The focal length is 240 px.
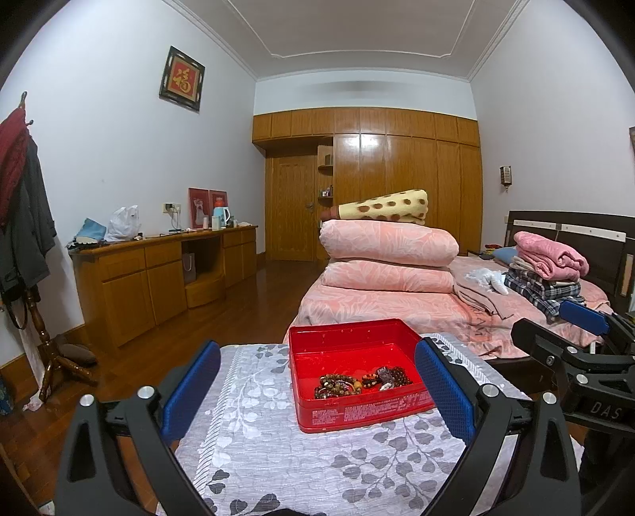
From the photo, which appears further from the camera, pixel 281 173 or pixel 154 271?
pixel 281 173

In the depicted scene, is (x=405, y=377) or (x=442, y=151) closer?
(x=405, y=377)

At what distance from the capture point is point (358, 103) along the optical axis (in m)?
3.035

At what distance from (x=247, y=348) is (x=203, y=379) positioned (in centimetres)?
45.8

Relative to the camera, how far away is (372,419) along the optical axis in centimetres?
29.6

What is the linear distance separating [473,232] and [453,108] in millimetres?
2003

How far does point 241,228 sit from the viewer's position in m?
2.588

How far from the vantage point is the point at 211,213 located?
2.698 metres

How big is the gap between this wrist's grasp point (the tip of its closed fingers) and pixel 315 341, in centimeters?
38.8

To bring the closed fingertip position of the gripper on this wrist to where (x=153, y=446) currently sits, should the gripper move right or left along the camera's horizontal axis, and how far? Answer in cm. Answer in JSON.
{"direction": "left", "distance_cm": 4.4}

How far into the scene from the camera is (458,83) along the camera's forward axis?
8.513 feet

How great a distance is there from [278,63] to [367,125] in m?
1.790

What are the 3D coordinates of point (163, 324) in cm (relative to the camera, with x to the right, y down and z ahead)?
(-115.8, 40.5, 153.9)

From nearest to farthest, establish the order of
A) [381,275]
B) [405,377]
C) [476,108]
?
1. [405,377]
2. [381,275]
3. [476,108]

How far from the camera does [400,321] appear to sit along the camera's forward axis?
1.680 ft

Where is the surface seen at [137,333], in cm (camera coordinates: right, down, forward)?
(-118.1, 41.4, 124.4)

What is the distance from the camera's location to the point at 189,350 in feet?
4.236

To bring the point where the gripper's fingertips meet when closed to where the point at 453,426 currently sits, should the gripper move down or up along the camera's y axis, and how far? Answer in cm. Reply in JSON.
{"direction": "down", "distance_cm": 2.2}

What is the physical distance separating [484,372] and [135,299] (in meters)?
1.734

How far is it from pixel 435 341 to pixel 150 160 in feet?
7.904

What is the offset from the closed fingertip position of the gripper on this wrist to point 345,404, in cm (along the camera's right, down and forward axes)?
(3.6, 13.9, 15.1)

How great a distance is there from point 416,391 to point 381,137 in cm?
356.2

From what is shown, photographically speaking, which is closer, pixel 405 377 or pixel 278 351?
pixel 405 377

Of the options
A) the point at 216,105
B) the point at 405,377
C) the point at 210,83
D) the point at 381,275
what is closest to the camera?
the point at 405,377

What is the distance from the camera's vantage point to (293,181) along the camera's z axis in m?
3.910

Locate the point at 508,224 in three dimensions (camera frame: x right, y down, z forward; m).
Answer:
(2.248, -0.537, 2.184)

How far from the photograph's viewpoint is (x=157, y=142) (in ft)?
5.475
